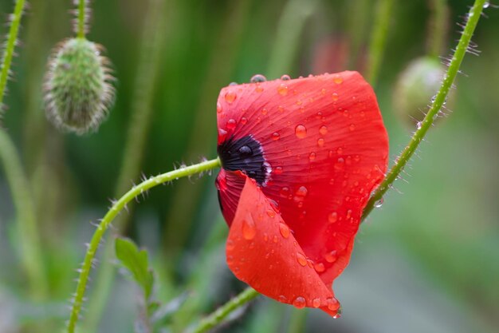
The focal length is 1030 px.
width of the poppy seed pod seen at column 78, row 86:
1.5 cm
camera range to the green leaf seen at column 135, row 263:
21.5 cm
longest side of the poppy seed pod seen at column 78, row 86:
2.2 cm
closer one (the poppy seed pod seen at column 78, row 86, the red poppy flower):
the red poppy flower
